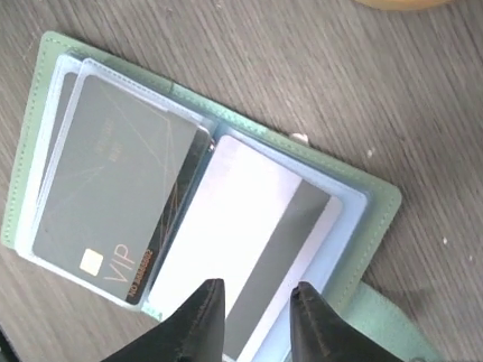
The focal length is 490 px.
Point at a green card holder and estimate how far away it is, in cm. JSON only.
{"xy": [370, 313], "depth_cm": 20.1}
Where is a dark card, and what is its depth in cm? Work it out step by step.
Location: (132, 150)
Opposite edges: (55, 163), (177, 217)
Span in pixels = sqrt((177 - 55)^2 + (217 - 163)^2) = 133 px
Actual span: about 5.5 cm
Depth = focal length * actual span / span in pixels = 490 * 5.5 / 133 = 20.3 cm
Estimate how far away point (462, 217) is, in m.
0.182
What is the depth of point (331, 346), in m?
0.091
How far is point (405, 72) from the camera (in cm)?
17.3
